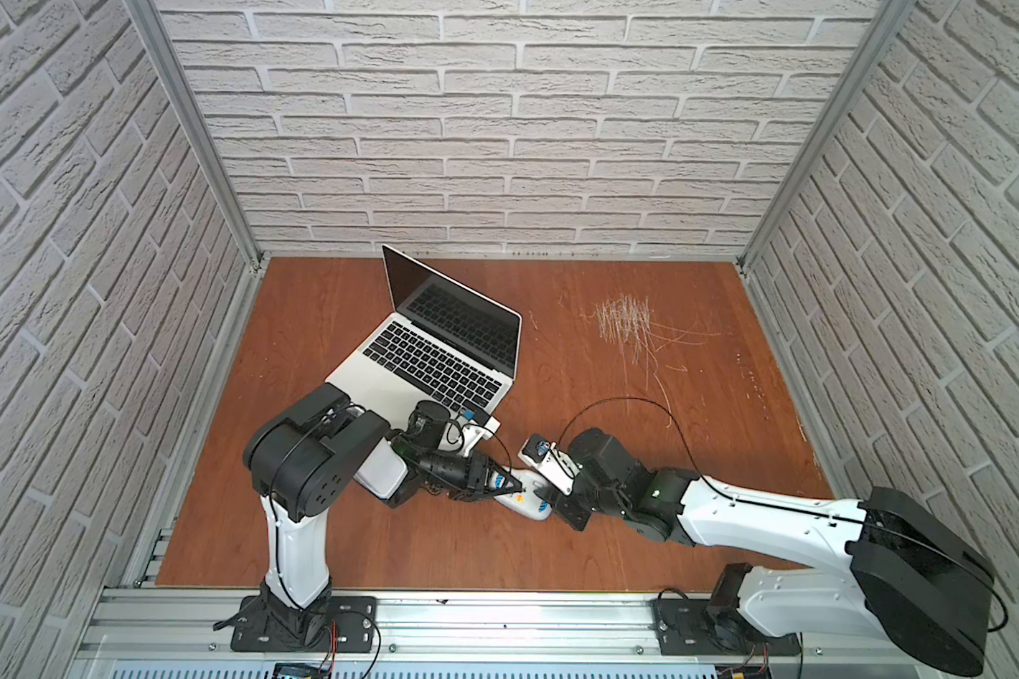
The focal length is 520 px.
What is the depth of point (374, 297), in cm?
115.7
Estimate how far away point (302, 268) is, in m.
1.22
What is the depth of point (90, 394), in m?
0.74
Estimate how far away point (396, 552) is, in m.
0.82
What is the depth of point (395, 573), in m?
0.81
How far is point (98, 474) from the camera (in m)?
0.76
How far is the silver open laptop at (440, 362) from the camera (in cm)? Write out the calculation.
Real span: about 30.9 cm
Endpoints: (374, 329), (507, 395)
Apparent span = sqrt((507 - 374)^2 + (395 - 329)^2) = 148 px
Depth = focal length * real span / apparent span = 520 * 30.9 / 148 = 108.6 cm
